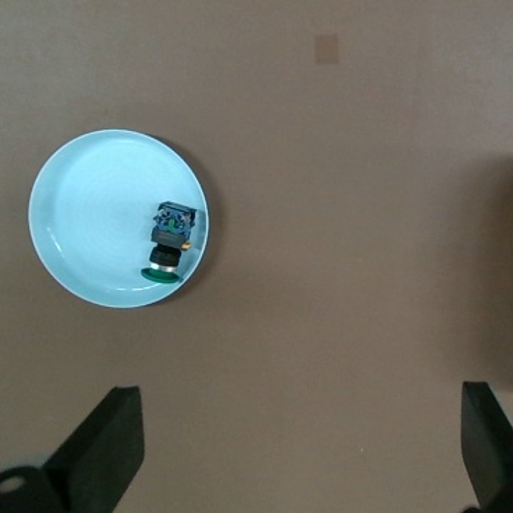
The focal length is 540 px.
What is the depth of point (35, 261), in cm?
57.2
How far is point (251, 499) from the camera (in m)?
0.60
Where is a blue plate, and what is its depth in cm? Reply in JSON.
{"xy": [98, 194], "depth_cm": 56.0}
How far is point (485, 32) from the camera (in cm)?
53.8
